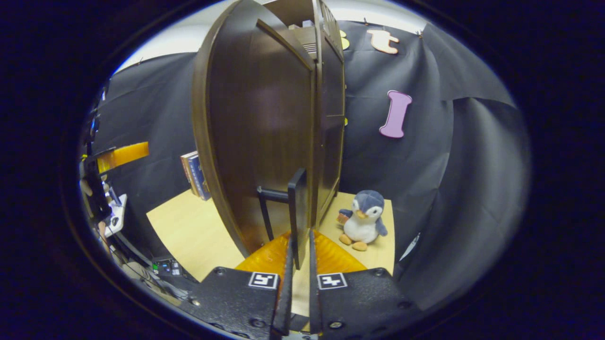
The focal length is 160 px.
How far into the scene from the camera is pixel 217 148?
91 mm

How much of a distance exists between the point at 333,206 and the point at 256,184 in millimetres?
612

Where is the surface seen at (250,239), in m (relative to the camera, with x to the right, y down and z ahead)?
(-0.055, 0.078, 0.137)

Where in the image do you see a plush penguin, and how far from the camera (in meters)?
[364, 219], 0.418 meters

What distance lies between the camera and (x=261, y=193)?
150 mm

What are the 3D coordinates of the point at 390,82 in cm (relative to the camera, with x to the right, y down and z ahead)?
(47.2, -56.5, 57.2)

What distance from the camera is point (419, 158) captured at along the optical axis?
0.669 meters

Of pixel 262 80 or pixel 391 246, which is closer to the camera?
pixel 262 80

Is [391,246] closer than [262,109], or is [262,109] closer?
[262,109]

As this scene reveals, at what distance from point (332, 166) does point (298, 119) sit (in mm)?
297

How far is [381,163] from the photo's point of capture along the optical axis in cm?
79.4

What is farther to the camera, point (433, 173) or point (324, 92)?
point (433, 173)

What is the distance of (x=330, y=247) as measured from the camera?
109mm

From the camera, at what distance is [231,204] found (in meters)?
0.112

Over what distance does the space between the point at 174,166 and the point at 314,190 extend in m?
1.027

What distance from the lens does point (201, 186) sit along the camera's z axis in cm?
67.9

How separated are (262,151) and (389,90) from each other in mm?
832

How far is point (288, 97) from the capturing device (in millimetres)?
182
